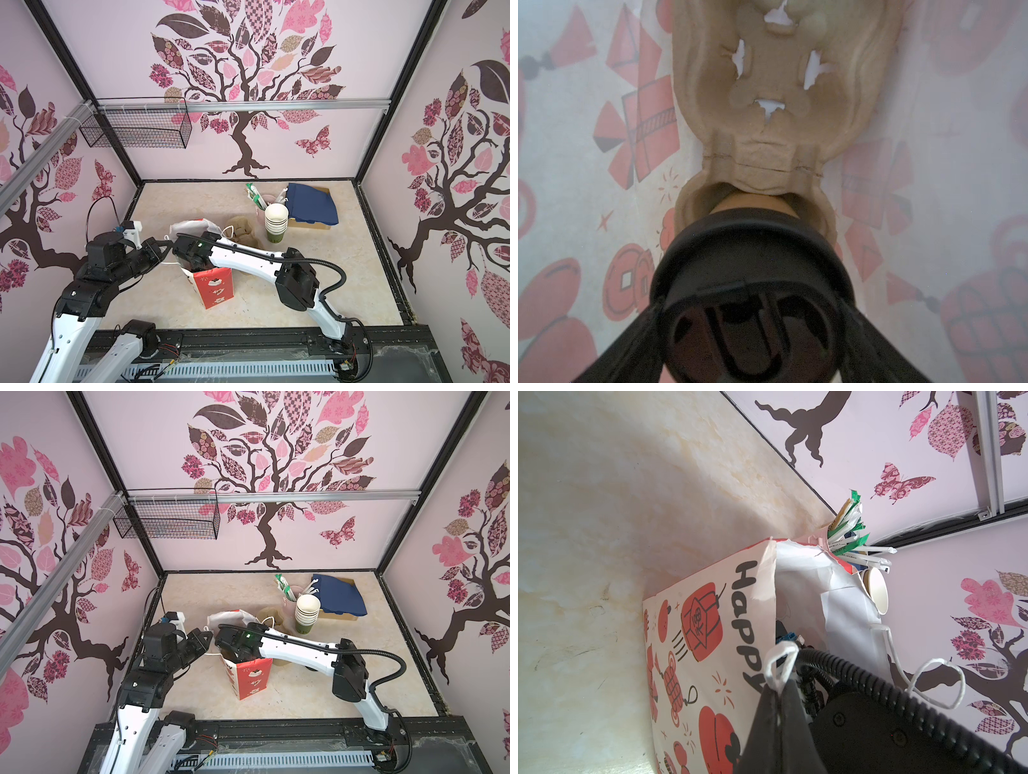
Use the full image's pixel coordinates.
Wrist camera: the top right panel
Using depth, how far is pixel (790, 124) from the tan pulp carrier at (769, 83)?

Roughly 0.028 meters.

Using depth, how far is pixel (879, 31) from pixel (860, 33)?

Roughly 0.010 meters.

Using depth, how far is pixel (678, 349) from pixel (842, 369)?

Roughly 0.064 meters.

Using depth, how far is pixel (890, 26) from pixel (714, 139)?

Roughly 0.107 meters.

